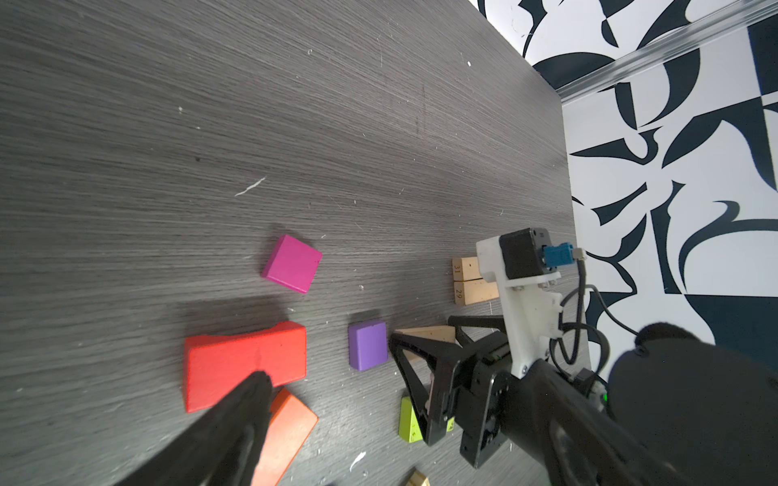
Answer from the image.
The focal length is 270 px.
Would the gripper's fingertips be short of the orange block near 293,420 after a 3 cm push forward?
yes
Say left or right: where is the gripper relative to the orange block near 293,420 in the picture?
right
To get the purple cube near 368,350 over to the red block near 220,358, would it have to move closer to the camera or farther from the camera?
closer
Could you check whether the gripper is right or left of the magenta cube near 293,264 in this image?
right
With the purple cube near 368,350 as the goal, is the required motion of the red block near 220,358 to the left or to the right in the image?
right
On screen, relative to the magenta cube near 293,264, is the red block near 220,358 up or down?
down
